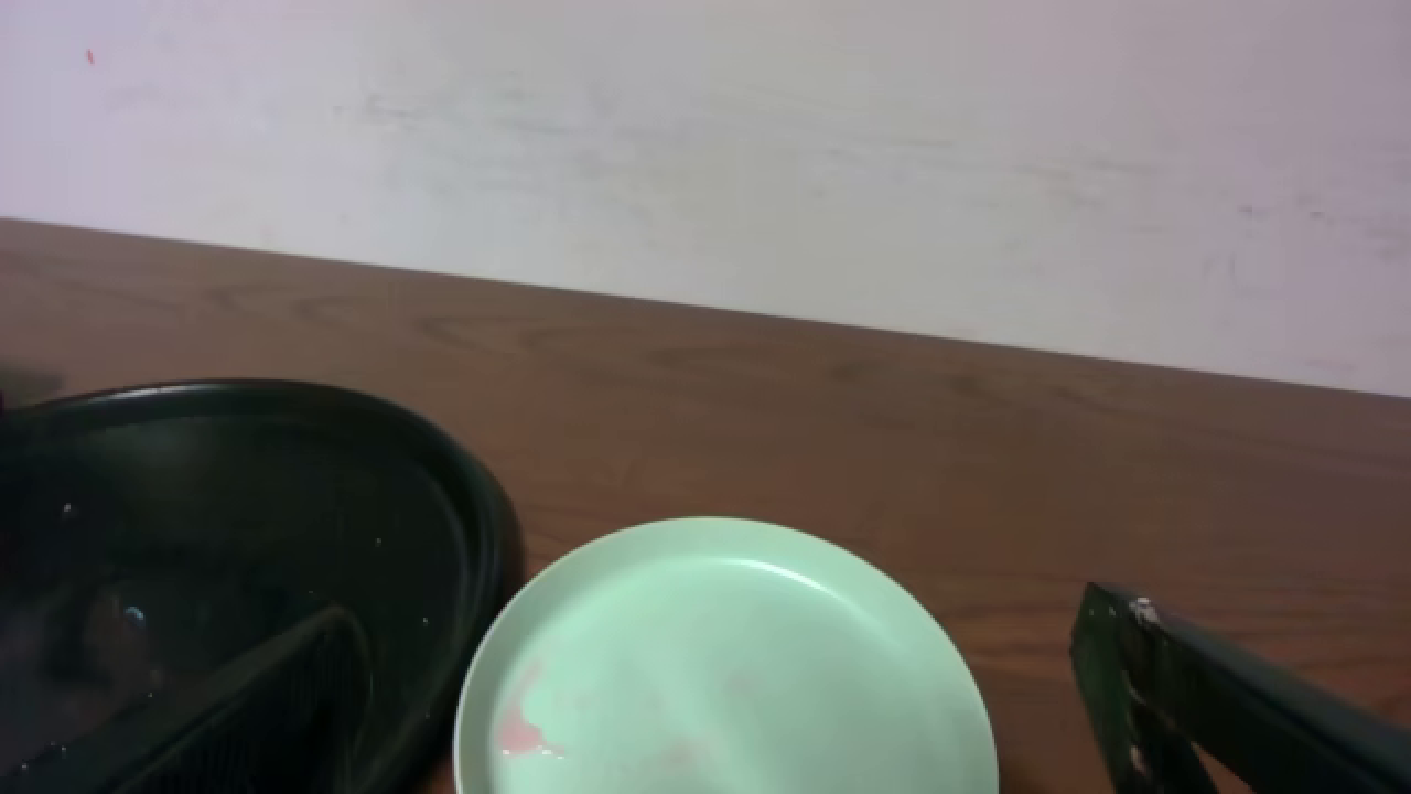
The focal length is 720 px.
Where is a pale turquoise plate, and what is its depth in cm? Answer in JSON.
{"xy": [713, 660], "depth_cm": 29.1}
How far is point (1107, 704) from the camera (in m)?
0.087
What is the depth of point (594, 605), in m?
0.306
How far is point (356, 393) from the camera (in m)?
0.437
